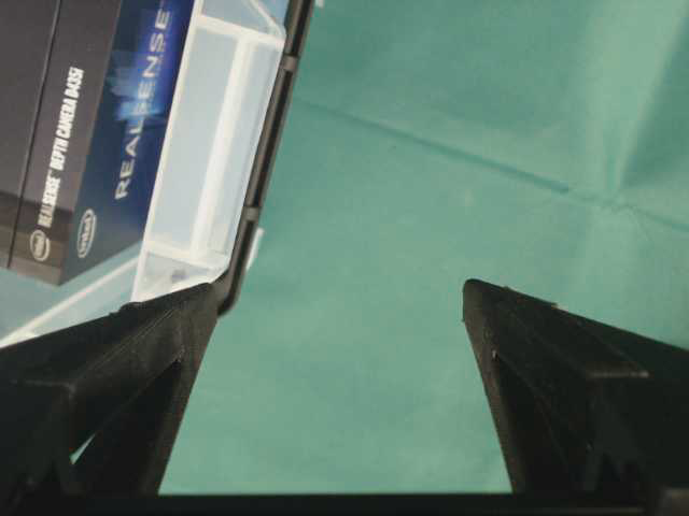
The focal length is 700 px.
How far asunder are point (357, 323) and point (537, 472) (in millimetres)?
276

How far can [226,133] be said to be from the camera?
0.213 m

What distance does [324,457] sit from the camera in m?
0.416

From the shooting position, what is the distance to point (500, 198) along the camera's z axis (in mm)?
369

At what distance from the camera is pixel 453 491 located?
0.428 m

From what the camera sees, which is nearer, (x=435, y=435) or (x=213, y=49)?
(x=213, y=49)

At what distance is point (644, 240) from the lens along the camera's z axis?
0.366m

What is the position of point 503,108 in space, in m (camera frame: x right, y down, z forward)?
(0.083, -0.082, 0.358)

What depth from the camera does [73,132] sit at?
0.258 metres

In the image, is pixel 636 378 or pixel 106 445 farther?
pixel 106 445

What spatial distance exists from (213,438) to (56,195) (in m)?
0.205

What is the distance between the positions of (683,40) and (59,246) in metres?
0.302

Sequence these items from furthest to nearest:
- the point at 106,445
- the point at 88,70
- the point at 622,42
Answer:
the point at 622,42 > the point at 88,70 > the point at 106,445

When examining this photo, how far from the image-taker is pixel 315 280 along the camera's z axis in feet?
1.282

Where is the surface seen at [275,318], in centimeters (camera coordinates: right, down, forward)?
(-3.7, 2.9, 39.9)

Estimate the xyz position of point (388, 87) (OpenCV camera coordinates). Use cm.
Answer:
(2.5, -9.3, 36.2)

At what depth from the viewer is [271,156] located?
0.277 m

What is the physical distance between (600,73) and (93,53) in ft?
0.787

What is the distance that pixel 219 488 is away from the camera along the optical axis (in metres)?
0.428

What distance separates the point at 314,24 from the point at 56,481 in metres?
0.307

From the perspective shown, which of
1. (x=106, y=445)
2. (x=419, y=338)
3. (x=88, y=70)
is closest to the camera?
(x=106, y=445)

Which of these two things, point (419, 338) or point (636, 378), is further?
point (419, 338)
